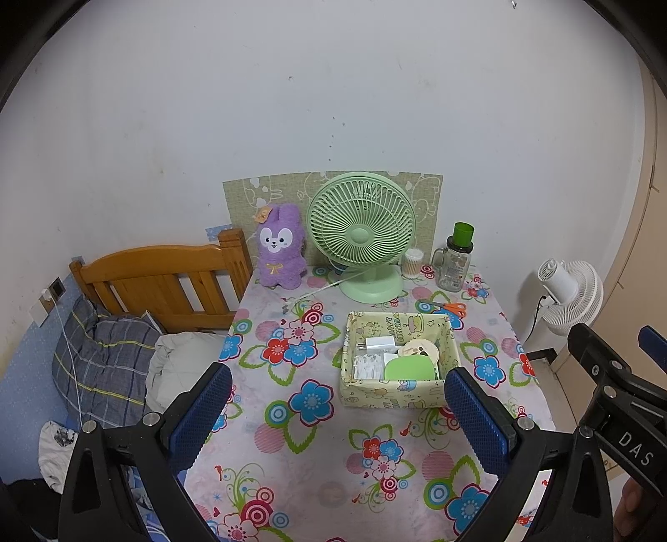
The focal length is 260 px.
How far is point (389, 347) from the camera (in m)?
0.48
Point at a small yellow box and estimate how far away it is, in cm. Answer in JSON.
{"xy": [376, 394], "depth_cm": 37.9}
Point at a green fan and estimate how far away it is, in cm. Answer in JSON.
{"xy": [359, 221], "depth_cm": 45.8}
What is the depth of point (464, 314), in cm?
59.3
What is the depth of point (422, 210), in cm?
66.9
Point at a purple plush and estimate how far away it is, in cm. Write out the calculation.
Position in the image: (281, 236)
Endpoints: (280, 205), (281, 286)
Apparent size = √((281 − 280)² + (286 − 205)²) = 81 px
True size ≈ 21.8 cm
Distance = focal length × true size / apparent size = 260 × 21.8 / 81 = 70.0 cm
